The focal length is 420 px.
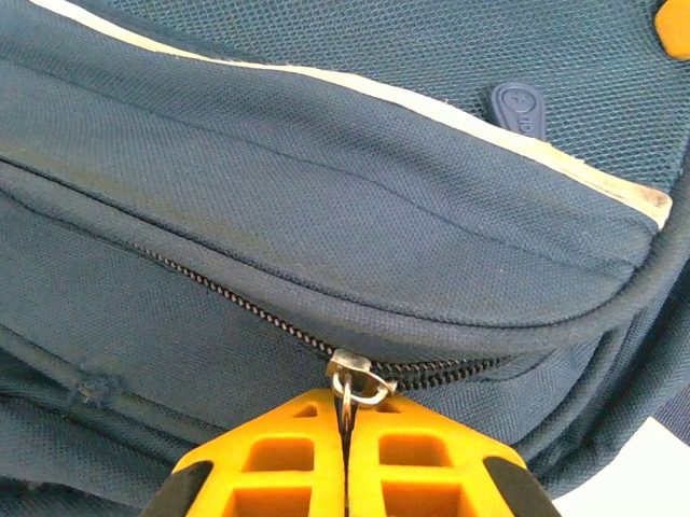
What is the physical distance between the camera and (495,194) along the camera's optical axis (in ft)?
0.273

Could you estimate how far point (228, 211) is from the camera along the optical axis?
79 mm

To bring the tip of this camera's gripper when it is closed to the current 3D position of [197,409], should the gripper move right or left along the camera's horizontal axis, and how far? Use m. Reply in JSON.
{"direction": "left", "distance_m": 0.036}

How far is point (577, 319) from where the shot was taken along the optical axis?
0.079m

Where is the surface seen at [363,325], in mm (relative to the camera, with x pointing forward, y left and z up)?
(73, -4, -12)

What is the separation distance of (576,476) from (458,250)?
7.5 cm

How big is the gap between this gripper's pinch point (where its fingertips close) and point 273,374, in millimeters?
19

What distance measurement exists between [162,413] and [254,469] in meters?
0.045

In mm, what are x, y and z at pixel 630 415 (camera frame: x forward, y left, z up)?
(109, -76, -42)

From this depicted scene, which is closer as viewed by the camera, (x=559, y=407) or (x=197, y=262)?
(x=197, y=262)

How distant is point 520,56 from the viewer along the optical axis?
108 millimetres

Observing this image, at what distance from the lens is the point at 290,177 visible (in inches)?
3.27

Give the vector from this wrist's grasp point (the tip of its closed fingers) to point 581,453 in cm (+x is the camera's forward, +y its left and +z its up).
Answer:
(1.7, -6.3, -1.8)

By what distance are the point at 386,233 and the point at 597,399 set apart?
3.17 inches

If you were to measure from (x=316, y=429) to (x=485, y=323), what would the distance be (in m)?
0.035

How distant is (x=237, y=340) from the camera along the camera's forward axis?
10.0 cm

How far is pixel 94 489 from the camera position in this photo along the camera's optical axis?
9.7cm

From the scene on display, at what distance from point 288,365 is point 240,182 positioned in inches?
1.76

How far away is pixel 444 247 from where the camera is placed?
0.268ft

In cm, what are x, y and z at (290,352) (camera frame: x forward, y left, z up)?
(9.9, 1.2, -2.3)

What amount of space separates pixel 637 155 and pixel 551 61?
0.033m

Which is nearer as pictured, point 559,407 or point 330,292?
point 330,292

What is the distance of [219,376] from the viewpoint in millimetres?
102
